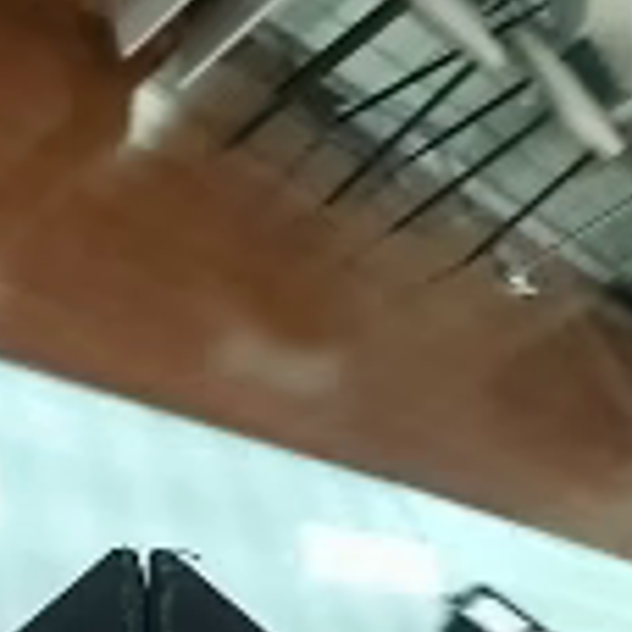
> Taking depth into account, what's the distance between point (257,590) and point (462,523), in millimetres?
Approximately 366mm.
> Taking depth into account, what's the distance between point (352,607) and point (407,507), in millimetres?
Approximately 182mm.
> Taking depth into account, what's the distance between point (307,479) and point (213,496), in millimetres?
Approximately 135mm.
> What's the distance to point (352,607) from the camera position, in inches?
Approximately 38.0in.
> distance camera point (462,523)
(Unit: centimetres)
Approximately 120.6cm.
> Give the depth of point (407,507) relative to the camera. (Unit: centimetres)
Approximately 113.2cm.
